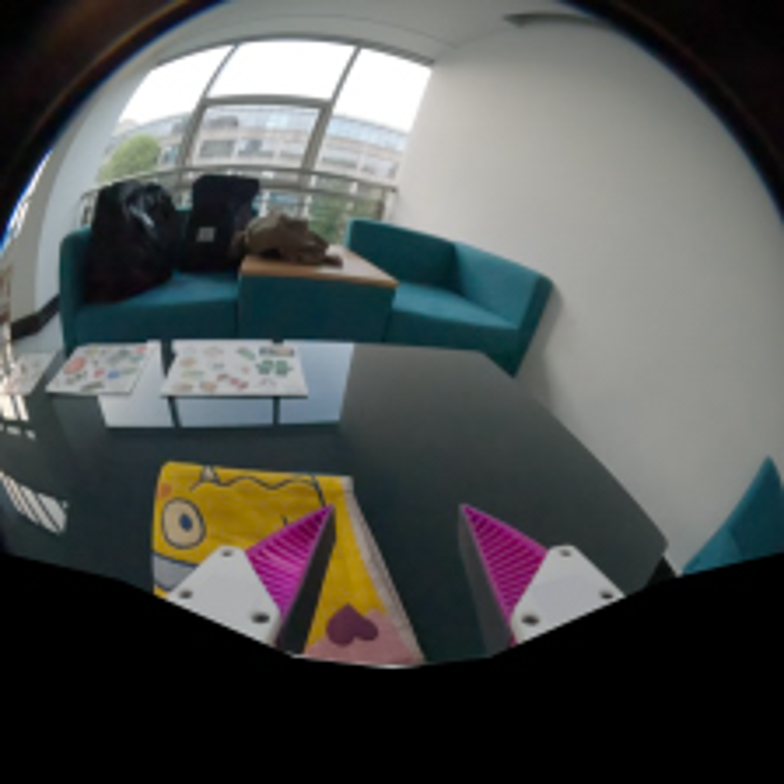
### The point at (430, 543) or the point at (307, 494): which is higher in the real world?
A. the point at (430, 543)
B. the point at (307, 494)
B.

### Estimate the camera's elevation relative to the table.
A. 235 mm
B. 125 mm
A.

